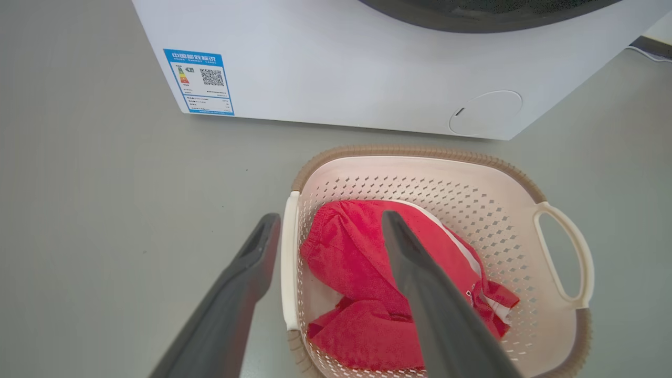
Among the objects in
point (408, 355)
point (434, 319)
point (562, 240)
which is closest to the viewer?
point (434, 319)

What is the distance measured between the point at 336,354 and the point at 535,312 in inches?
8.99

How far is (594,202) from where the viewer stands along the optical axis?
0.47 metres

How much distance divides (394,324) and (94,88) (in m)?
0.55

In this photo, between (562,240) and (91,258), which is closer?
(91,258)

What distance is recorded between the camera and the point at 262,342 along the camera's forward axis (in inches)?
11.34

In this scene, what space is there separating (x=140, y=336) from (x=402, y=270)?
1.114 feet

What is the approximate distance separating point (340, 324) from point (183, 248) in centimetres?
21.6

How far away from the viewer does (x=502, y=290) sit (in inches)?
12.25

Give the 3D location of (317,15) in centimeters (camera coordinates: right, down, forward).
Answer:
(-1.6, -16.9, 25.7)

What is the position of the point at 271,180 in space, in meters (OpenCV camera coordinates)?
(-0.091, -0.001, 0.378)

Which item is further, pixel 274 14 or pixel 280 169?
pixel 280 169

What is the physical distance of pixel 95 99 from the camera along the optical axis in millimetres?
383

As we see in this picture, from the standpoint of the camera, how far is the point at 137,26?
1.493 ft

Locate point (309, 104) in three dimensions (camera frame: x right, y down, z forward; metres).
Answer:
(-0.035, -0.114, 0.377)

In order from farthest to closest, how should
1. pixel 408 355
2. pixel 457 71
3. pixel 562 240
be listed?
pixel 562 240 > pixel 457 71 > pixel 408 355

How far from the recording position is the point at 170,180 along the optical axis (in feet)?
1.16

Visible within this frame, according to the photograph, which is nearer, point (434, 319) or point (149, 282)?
point (434, 319)

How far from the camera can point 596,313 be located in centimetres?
37.7

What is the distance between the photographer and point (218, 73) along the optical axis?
323 mm

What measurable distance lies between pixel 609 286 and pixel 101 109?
0.87 m

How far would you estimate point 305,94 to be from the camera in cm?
35.9

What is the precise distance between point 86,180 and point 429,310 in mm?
449
